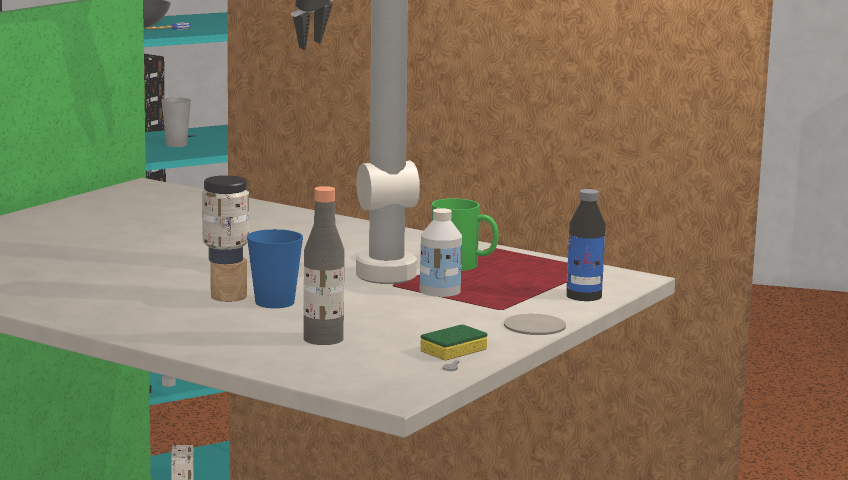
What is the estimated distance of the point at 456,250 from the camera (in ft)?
9.640

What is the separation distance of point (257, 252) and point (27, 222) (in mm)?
686

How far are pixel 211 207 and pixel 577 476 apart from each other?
114.4 centimetres

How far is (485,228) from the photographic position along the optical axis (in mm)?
3641

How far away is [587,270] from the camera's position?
9.626ft

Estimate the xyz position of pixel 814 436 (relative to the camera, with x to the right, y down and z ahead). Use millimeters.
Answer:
(1074, 541, 5019)

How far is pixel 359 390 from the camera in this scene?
2.515 metres

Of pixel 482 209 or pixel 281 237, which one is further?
pixel 482 209

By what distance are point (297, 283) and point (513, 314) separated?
0.378 metres

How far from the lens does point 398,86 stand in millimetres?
2951

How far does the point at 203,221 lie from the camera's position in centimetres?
287.5

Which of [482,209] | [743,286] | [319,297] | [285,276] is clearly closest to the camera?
[319,297]

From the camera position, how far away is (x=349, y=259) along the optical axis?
10.347 ft

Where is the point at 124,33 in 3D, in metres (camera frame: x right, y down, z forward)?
(-0.590, -0.407, 3.592)

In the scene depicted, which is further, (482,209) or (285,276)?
(482,209)

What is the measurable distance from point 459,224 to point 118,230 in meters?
0.655

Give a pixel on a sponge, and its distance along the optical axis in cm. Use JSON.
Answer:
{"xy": [453, 342], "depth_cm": 264.7}

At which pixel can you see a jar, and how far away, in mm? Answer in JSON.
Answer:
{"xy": [225, 212], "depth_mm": 2850}

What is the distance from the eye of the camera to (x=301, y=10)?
3299 millimetres
